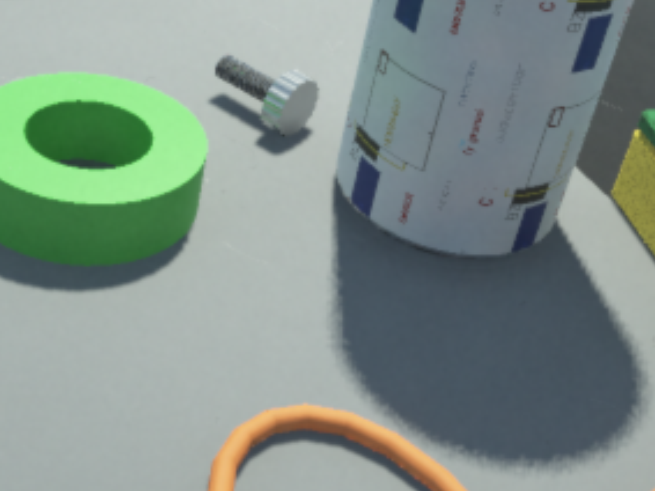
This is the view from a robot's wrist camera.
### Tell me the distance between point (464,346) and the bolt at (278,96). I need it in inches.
3.8 inches

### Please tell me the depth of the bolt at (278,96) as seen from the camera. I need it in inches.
13.9 inches

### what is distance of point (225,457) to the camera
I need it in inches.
10.1 inches

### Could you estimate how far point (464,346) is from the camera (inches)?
12.0 inches

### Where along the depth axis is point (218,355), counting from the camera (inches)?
11.3 inches

